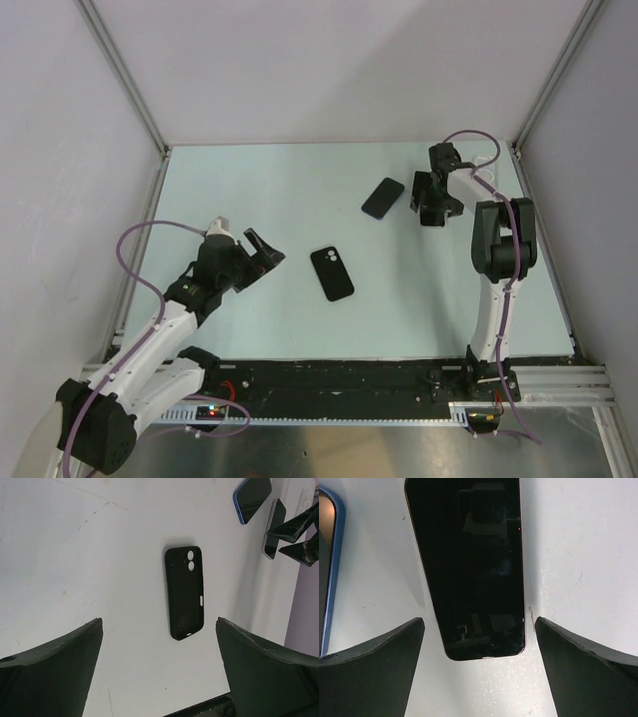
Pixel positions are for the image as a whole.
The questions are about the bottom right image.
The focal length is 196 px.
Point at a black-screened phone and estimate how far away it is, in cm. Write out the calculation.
Position in the image: (468, 562)
Edges: (424, 570), (522, 564)
Size in pixels = √((522 - 424)² + (570 - 564)²) = 98 px
Physical size ≈ 6.8 cm
Distance from the camera = focal length · physical size / size in pixels = 196 · 6.8 / 98 = 13.6 cm
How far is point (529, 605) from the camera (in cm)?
15.5
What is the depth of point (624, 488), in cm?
12.2
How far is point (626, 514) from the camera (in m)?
0.13
